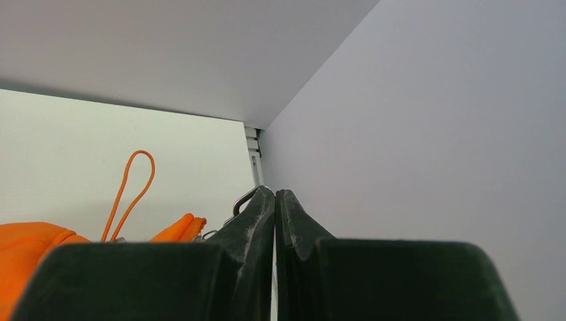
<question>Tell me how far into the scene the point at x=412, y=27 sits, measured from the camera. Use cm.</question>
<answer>Approximately 37 centimeters.</answer>
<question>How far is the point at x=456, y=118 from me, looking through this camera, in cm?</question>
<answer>The depth is 32 centimeters.</answer>
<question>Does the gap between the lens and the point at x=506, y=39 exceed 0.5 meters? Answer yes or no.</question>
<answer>no</answer>
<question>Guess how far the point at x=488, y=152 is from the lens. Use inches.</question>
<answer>The camera is 11 inches from the point at x=488, y=152.</answer>
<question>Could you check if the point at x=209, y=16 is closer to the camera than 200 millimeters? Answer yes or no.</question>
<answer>no</answer>
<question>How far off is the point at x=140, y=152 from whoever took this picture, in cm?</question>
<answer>It's about 47 centimeters away.</answer>
